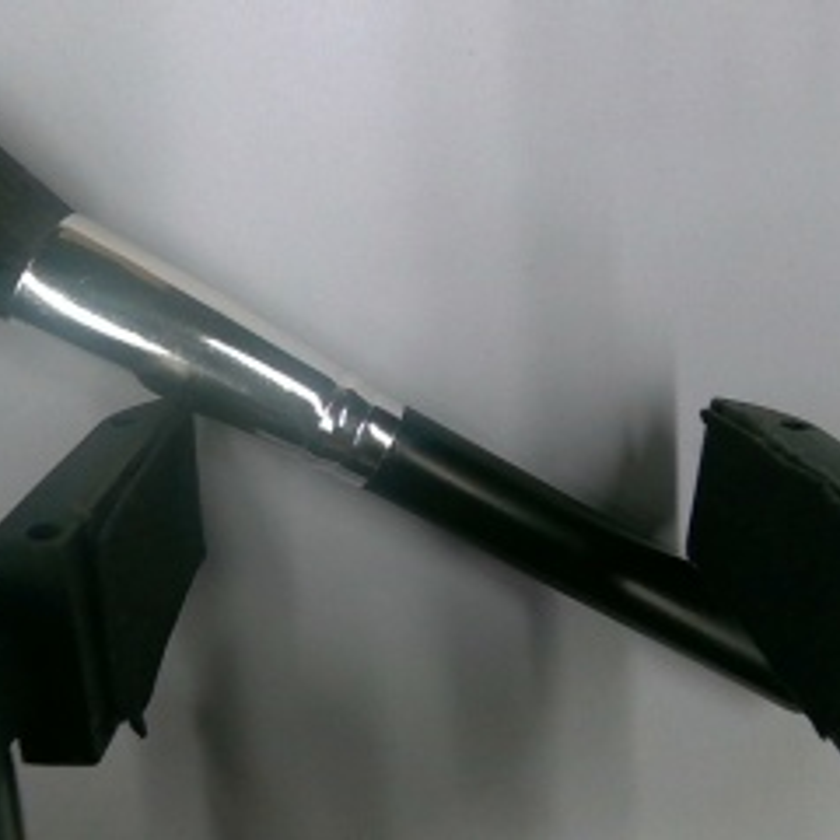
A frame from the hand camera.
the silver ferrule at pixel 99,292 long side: 1.8 in
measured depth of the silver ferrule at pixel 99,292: 3.5 in
